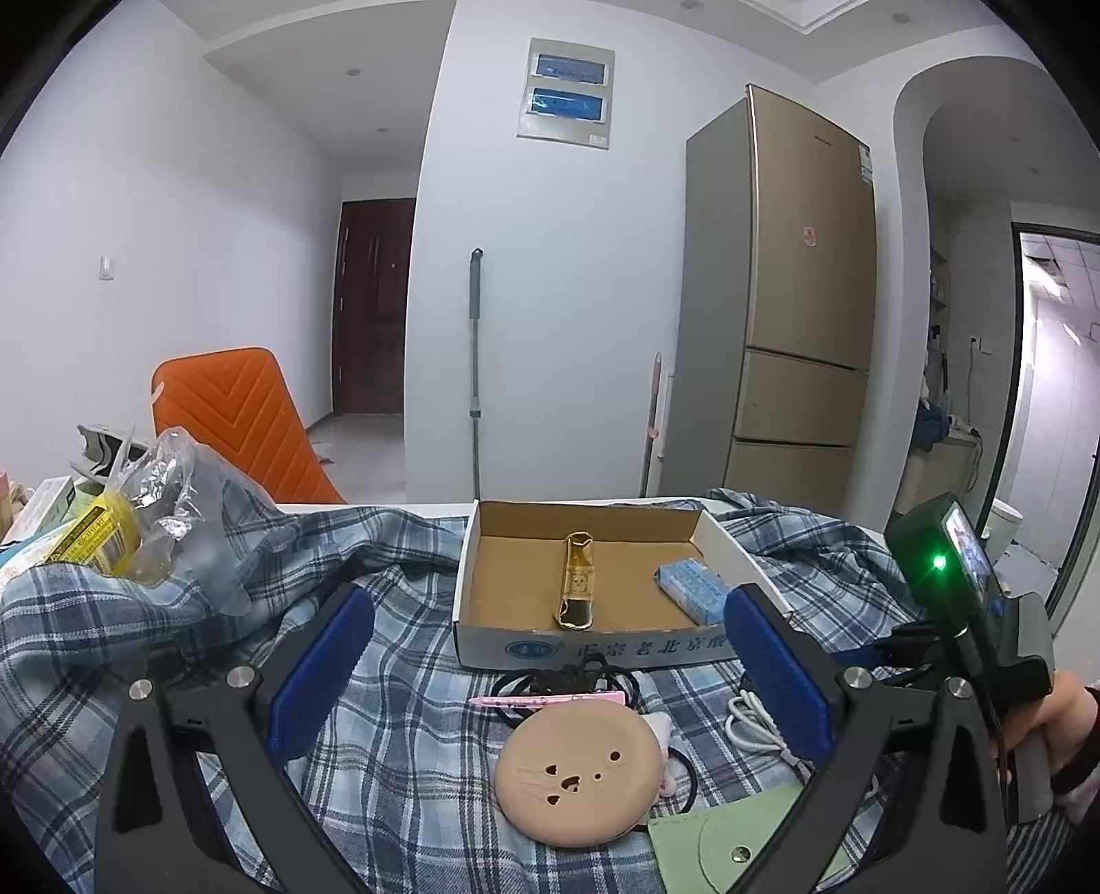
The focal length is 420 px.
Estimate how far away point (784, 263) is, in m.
0.916
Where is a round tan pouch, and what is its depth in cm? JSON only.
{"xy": [581, 774], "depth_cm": 15.6}
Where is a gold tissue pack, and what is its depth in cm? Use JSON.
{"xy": [577, 582], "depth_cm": 24.1}
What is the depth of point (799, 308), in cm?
96.2
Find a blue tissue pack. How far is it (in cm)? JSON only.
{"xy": [691, 582], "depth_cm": 32.8}
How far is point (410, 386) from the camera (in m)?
1.370
